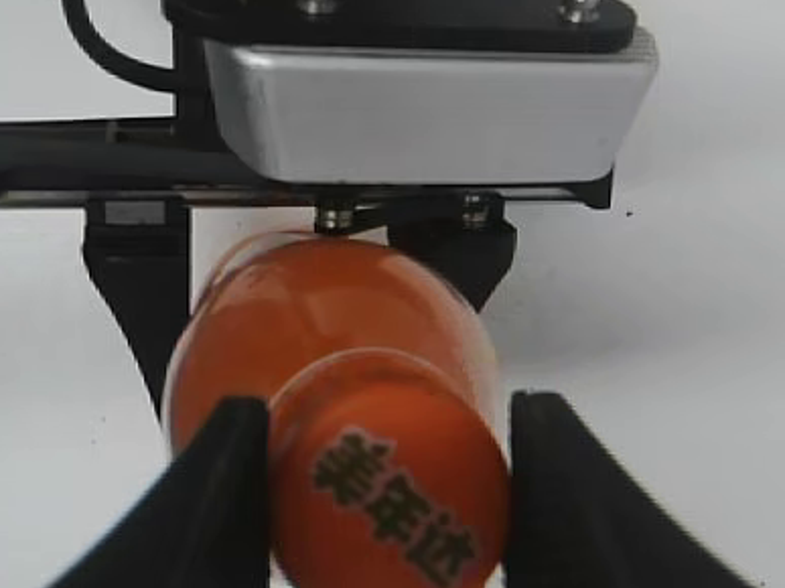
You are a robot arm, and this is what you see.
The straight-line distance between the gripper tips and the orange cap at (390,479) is 0.4in.
